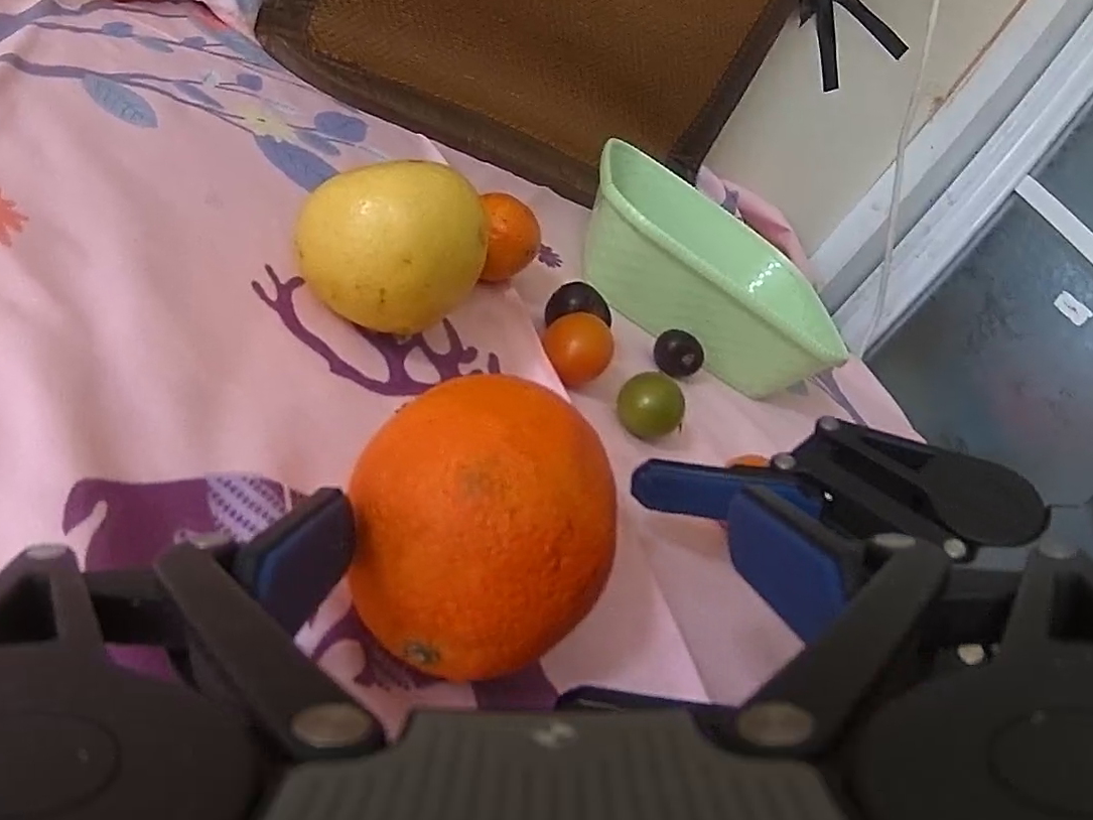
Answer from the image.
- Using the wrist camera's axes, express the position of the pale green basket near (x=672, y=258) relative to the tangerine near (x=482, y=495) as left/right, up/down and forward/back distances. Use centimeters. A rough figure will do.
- Right 7 cm, then up 7 cm, then forward 23 cm
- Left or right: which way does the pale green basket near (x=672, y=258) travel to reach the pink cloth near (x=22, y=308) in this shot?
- Left
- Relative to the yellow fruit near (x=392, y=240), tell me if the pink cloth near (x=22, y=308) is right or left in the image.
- Left
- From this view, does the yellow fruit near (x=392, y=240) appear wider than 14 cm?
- No
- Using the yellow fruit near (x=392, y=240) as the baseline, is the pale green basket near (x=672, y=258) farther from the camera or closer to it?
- Farther
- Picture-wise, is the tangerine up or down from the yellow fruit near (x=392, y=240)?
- Down
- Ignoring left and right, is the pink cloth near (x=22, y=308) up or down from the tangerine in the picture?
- Up
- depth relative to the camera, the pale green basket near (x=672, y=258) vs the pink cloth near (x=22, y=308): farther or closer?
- Farther
